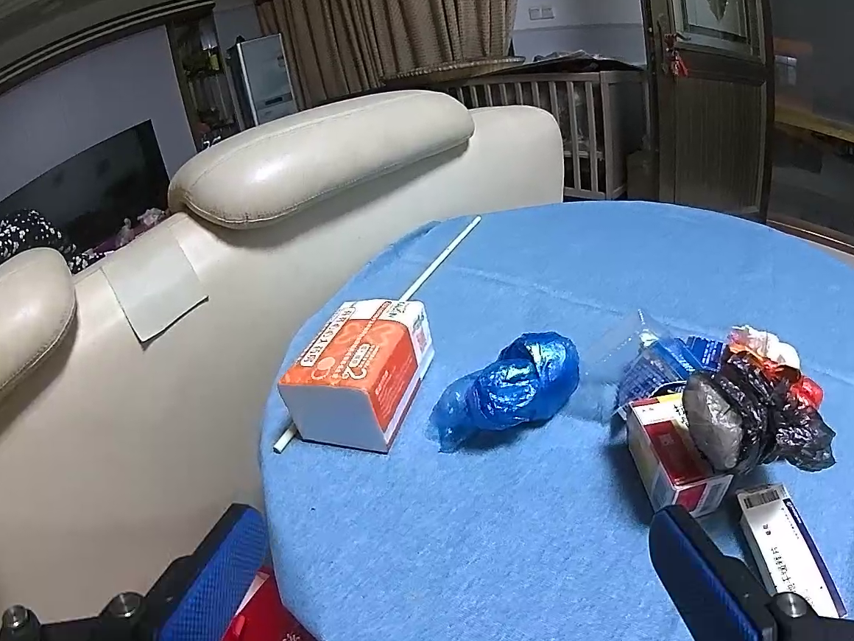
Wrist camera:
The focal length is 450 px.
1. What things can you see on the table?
Several boxes, plastic bags, clear packaging and a thin pale stick
2. nearer the camera? the cream leather sofa at column 160, row 426 or the round blue table at column 603, row 574
round blue table
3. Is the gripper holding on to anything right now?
No, it's empty
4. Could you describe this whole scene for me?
A round table covered in blue cloth holds a few boxes, some crumpled plastic bags and a thin pale stick. A cream sofa curves around beside it, and behind that are brown curtains, a wooden railing and a dark wooden door. Two blue-padded gripper fingers reach in from the bottom of the view.
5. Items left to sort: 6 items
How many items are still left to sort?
There are 6 items left to sort.
